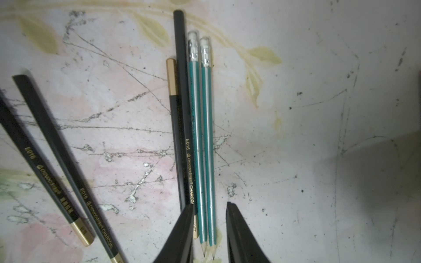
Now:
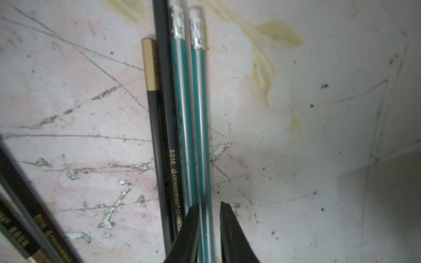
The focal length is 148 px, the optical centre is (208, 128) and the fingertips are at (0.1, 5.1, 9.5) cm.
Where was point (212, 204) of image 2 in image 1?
[214, 183]
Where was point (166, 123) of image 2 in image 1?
[182, 119]
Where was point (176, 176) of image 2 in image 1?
[190, 159]
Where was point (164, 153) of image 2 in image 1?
[180, 142]
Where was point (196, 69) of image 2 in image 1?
[204, 80]
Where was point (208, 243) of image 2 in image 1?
[211, 214]
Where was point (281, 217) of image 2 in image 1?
[269, 197]
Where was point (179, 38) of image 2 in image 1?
[194, 60]
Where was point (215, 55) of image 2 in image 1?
[218, 70]
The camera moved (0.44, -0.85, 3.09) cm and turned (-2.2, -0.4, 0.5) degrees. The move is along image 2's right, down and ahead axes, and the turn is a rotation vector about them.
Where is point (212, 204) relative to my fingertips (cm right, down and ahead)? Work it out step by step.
In image 1: (214, 183)
Lens distortion: small
Without the rotation = (214, 183) rotated by (2.2, 0.4, -0.5) degrees = (215, 177)
Disparity in y = 177 - 204 = -27 px
Pixels from centre = 177 - 128 = 49 px
Depth = (focal length * move down - pixels from centre * move ahead) / disparity = (148 * (-0.85) - 49 * 3.09) / (-27) = (-125.8 - 151.41) / (-27) = -277.21 / (-27) = 10.3 cm
Right of the camera ≈ 0.3 cm
Down from the camera ≈ 4.9 cm
From the fingertips = (right, down, depth) - fingertips = (0.3, 4.9, 10.3) - (0.1, 5.1, 9.5) = (0.2, -0.2, 0.8) cm
Would the fingertips close on that exact spot? maybe
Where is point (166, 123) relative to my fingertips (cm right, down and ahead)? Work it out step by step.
In image 1: (182, 119)
Lens distortion: small
Without the rotation = (182, 119) rotated by (2.2, 0.4, -0.5) degrees = (183, 114)
Disparity in x = 183 - 166 = 17 px
Pixels from centre = 183 - 208 = -25 px
Depth = (focal length * move right - pixels from centre * move ahead) / disparity = (148 * 0.44 - (-25) * 3.09) / 17 = (65.12 - (-77.25)) / 17 = 142.37 / 17 = 8.4 cm
Right of the camera = (x - centre x) * depth / focal length = (166 - 208) * 8.4 / 148 = -2.4 cm
Down from the camera = (y - centre y) * depth / focal length = (123 - 128) * 8.4 / 148 = -0.3 cm
From the fingertips = (right, down, depth) - fingertips = (-2.4, -0.3, 8.4) - (0.1, 5.1, 9.5) = (-2.5, -5.4, -1.1) cm
Would the fingertips close on that exact spot? no
